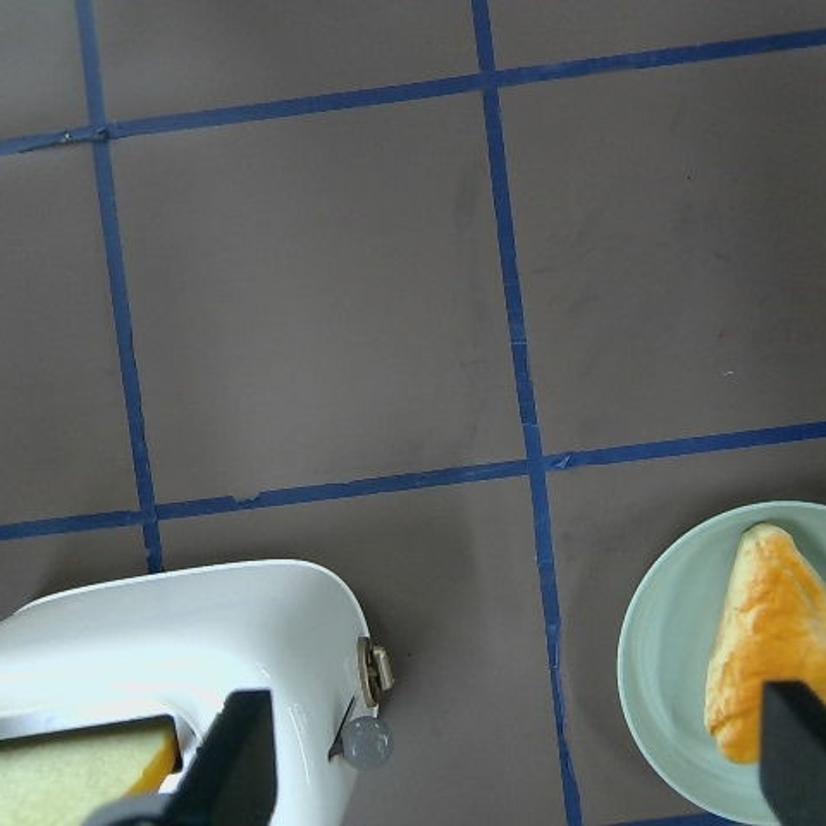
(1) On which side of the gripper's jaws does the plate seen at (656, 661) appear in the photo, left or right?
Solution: right
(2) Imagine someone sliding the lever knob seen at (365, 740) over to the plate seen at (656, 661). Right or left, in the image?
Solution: right
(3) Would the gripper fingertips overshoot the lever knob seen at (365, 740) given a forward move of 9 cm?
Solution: no
